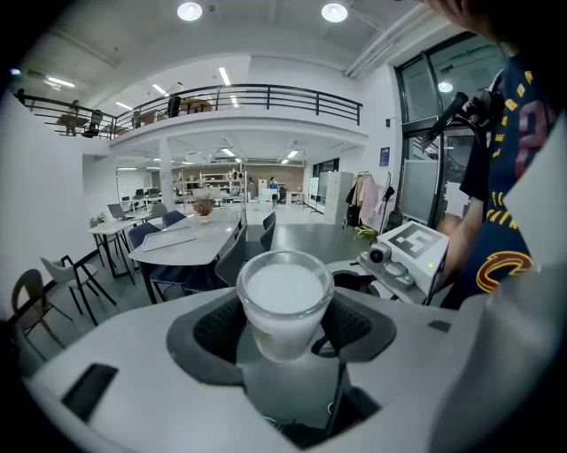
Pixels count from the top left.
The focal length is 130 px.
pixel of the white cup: (282, 297)
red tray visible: False.
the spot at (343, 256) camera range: 2277mm.
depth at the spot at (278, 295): 65mm.
